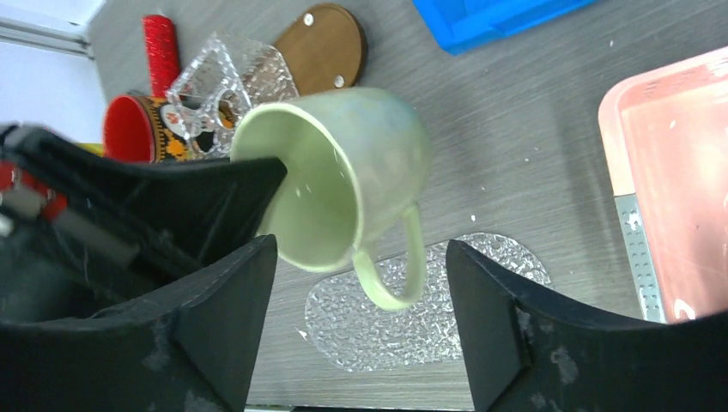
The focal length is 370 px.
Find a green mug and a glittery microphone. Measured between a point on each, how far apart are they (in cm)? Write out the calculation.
Green mug: at (347, 136), depth ≈ 16.4 cm
Glittery microphone: at (160, 38), depth ≈ 51.9 cm
Difference across the image ≈ 35.1 cm
Depth difference = 51.9 − 16.4 = 35.5 cm
Total distance = √(difference across the image² + depth difference²) = √(35.1² + 35.5²) = 49.9 cm
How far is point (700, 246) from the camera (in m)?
0.262
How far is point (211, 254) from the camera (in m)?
0.179
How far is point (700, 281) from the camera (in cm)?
26.5
